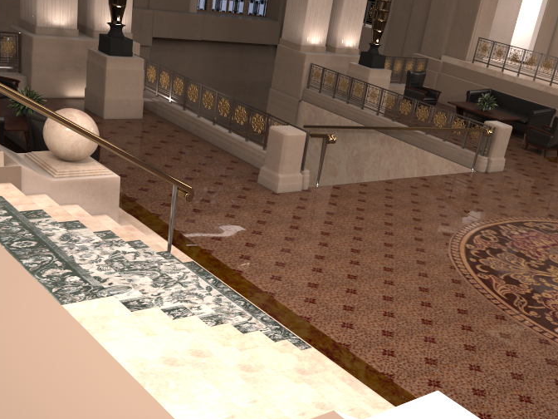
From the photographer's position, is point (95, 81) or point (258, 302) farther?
point (95, 81)

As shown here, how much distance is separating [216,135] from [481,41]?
9.97 m

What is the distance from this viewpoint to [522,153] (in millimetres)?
15154

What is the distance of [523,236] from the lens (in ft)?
33.0

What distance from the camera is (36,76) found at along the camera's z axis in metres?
12.8

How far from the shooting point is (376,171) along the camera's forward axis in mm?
14969

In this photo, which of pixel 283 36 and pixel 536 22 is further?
pixel 536 22

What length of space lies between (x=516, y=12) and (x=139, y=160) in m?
20.4

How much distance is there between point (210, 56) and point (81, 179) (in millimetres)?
17216

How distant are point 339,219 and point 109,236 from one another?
387cm

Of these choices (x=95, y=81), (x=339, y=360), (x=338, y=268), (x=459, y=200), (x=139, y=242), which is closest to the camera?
(x=339, y=360)

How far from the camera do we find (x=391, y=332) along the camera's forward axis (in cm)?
672

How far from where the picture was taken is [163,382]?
3.69 metres

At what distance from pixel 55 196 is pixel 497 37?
2075 cm

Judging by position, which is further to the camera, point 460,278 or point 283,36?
point 283,36

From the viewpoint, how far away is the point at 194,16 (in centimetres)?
2200

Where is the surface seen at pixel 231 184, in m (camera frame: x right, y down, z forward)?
(-0.64, -0.32, 10.13)

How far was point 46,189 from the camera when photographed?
6.73 meters

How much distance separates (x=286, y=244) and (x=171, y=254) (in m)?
1.86

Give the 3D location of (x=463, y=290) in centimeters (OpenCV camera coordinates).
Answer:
(203, 88, 792)

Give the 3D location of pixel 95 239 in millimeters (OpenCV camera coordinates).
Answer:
(-1469, 242, 5950)

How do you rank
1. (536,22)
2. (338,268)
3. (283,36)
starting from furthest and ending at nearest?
(536,22) → (283,36) → (338,268)

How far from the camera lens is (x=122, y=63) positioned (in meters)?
12.2
